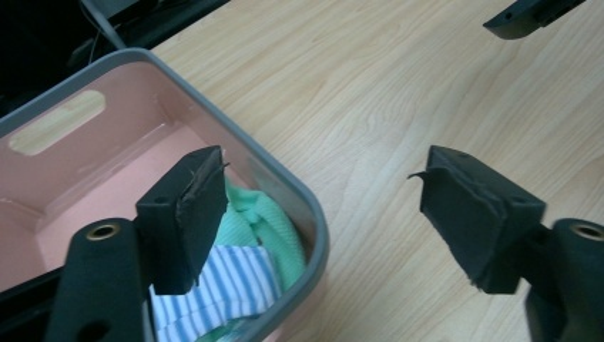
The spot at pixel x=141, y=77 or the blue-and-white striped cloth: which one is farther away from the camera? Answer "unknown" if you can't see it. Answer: the spot at pixel x=141, y=77
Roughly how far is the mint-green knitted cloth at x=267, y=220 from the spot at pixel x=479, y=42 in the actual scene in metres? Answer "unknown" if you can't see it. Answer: 0.295 meters
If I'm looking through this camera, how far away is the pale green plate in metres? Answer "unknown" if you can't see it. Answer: unknown
